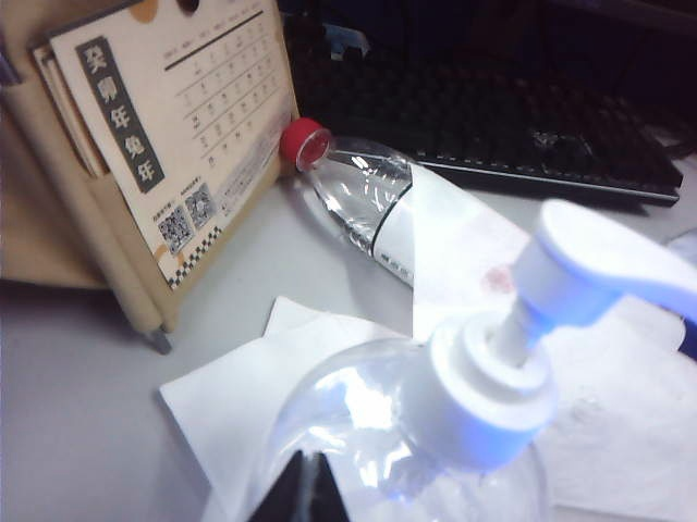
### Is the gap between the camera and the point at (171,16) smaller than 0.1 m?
No.

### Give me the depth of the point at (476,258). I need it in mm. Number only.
267

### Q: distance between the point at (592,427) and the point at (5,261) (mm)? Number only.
279

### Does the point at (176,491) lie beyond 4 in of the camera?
Yes.

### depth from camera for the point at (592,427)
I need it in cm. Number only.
25.4

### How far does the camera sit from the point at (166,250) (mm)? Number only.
225

